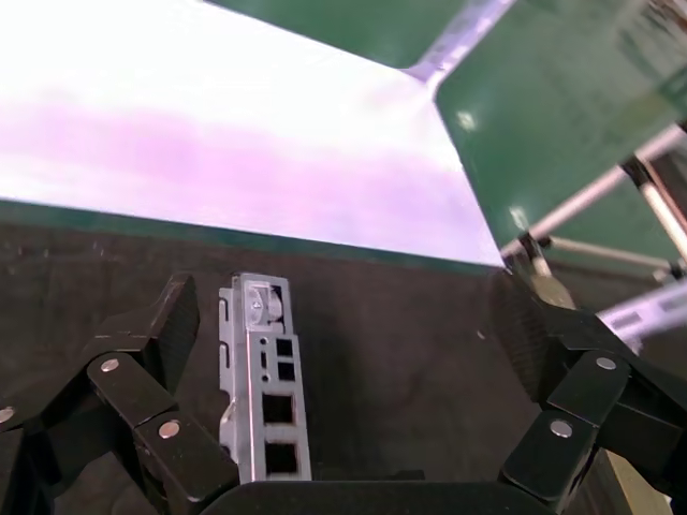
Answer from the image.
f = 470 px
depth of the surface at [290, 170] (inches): 19.7
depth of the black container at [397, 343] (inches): 11.3
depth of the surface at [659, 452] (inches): 4.0
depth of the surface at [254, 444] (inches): 7.6
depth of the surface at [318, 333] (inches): 10.4
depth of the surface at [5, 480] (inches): 2.8
